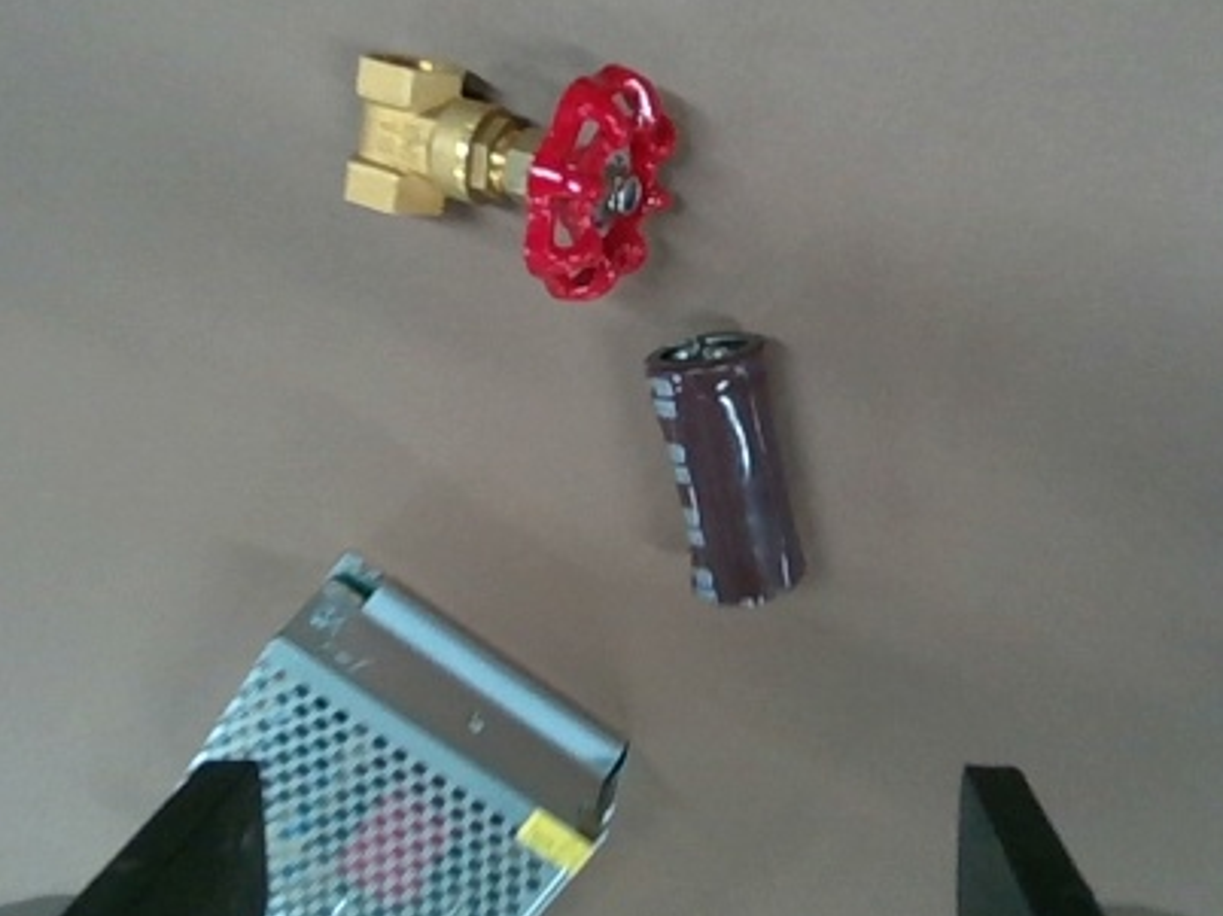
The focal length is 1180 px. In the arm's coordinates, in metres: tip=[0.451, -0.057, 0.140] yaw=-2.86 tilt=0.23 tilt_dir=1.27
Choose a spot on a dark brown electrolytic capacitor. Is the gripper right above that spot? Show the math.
Dark brown electrolytic capacitor: at (722, 467)
Spot straight below the gripper: (707, 498)
Error right in the picture ~ 0.003 m
Error up in the picture ~ 0.008 m
Picture right, in the arm's axes = (cos(yaw), sin(yaw)) = (cos(-2.86), sin(-2.86)) = (-0.961, -0.278)
Picture up, in the arm's axes = (-sin(yaw), cos(yaw)) = (0.278, -0.961)
Move = error right * picture right + error up * picture up = 0.003 * (-0.961, -0.278) + 0.008 * (0.278, -0.961) = (-0.001, -0.009) m
Goal = tip + move = (0.451, -0.057) + (-0.001, -0.009) = (0.450, -0.066) m
Length of the move = sqrt((-0.001)**2 + (-0.009)**2) = 0.009 m
Lined up (within 0.02 m)? 0.009 < 0.02, so yes
